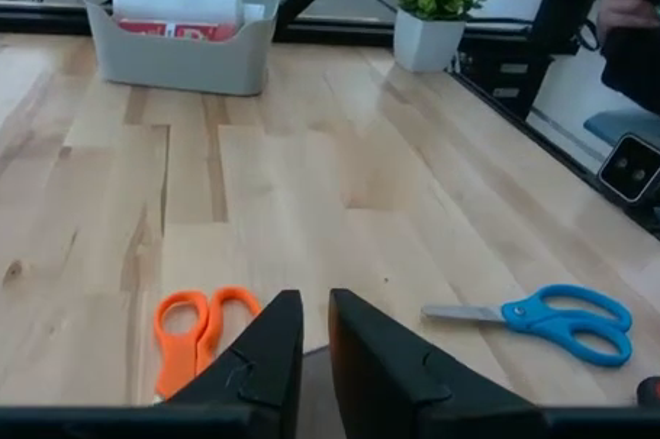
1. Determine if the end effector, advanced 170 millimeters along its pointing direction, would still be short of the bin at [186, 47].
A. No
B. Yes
B
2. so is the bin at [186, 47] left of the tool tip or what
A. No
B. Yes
B
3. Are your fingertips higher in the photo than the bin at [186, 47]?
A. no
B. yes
A
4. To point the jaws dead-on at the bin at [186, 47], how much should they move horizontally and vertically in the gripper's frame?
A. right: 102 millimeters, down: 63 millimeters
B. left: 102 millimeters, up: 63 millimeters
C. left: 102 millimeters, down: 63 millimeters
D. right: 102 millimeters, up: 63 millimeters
B
